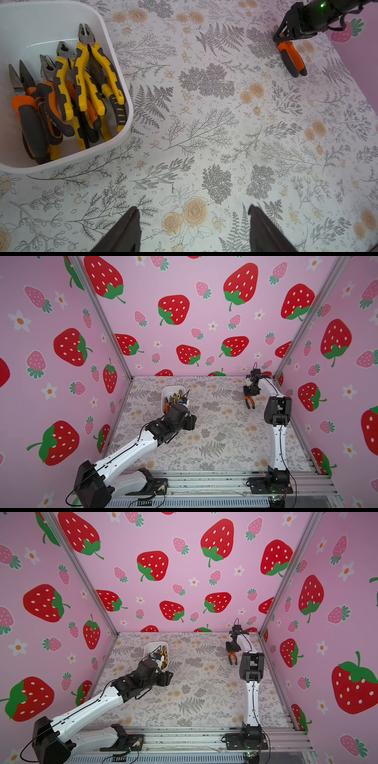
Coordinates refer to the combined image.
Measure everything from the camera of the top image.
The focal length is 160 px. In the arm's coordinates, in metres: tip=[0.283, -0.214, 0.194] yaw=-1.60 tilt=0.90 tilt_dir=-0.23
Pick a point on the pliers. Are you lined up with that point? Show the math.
Pliers: at (78, 88)
Where the gripper would land, going straight down: (171, 201)
Error right in the image: about -0.141 m
Error up in the image: about 0.136 m
Image right, in the arm's axes = (cos(yaw), sin(yaw)) = (cos(-1.60), sin(-1.60)) = (-0.029, -1.000)
Image up, in the arm's axes = (-sin(yaw), cos(yaw)) = (1.000, -0.029)
Move = error right * image right + error up * image up = -0.141 * (-0.029, -1.000) + 0.136 * (1.000, -0.029) = (0.140, 0.137) m
Goal = tip + move = (0.283, -0.214) + (0.140, 0.137) = (0.423, -0.077) m
Distance to move = sqrt(0.140^2 + 0.137^2) = 0.196 m
Lined up (within 0.02 m)? 0.196 >= 0.02, so no
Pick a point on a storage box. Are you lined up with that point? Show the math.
Storage box: at (27, 24)
Where the gripper would land, going straight down: (171, 201)
Error right in the image: about -0.243 m
Error up in the image: about 0.240 m
Image right, in the arm's axes = (cos(yaw), sin(yaw)) = (cos(-1.60), sin(-1.60)) = (-0.029, -1.000)
Image up, in the arm's axes = (-sin(yaw), cos(yaw)) = (1.000, -0.029)
Move = error right * image right + error up * image up = -0.243 * (-0.029, -1.000) + 0.240 * (1.000, -0.029) = (0.247, 0.236) m
Goal = tip + move = (0.283, -0.214) + (0.247, 0.236) = (0.530, 0.022) m
Distance to move = sqrt(0.247^2 + 0.236^2) = 0.342 m
Lined up (within 0.02 m)? 0.342 >= 0.02, so no
